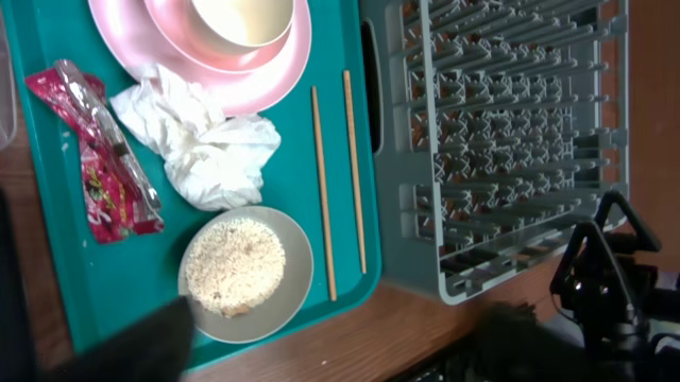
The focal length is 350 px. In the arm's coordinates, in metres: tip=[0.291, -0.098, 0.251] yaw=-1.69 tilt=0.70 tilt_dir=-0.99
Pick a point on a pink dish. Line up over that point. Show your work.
Pink dish: at (249, 91)
Where the gripper would land: (186, 220)
Gap right in the picture ≈ 0.053 m
Gap up in the picture ≈ 0.121 m
Picture right, in the arm's axes = (cos(yaw), sin(yaw)) = (cos(-1.69), sin(-1.69)) = (-0.119, -0.993)
Picture up, in the arm's axes = (-sin(yaw), cos(yaw)) = (0.993, -0.119)
Move = gap right · picture right + gap up · picture up = 0.053 · (-0.119, -0.993) + 0.121 · (0.993, -0.119) = (0.114, -0.067) m
New position = tip + move = (0.291, -0.098) + (0.114, -0.067) = (0.405, -0.165) m
Length of the move = √(0.114² + (-0.067)²) = 0.132 m
Lined up before the move (within 0.02 m)? 0.132 ≥ 0.02, so no
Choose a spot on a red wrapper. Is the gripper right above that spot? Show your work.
Red wrapper: at (117, 219)
Where the gripper would land: (186, 220)
Gap right in the picture ≈ -0.053 m
Gap up in the picture ≈ 0.006 m
Picture right, in the arm's axes = (cos(yaw), sin(yaw)) = (cos(-1.69), sin(-1.69)) = (-0.119, -0.993)
Picture up, in the arm's axes = (-sin(yaw), cos(yaw)) = (0.993, -0.119)
Move = gap right · picture right + gap up · picture up = -0.053 · (-0.119, -0.993) + 0.006 · (0.993, -0.119) = (0.012, 0.052) m
New position = tip + move = (0.291, -0.098) + (0.012, 0.052) = (0.303, -0.046) m
Length of the move = √(0.012² + 0.052²) = 0.053 m
Lined up (within 0.02 m)? 0.053 ≥ 0.02, so no
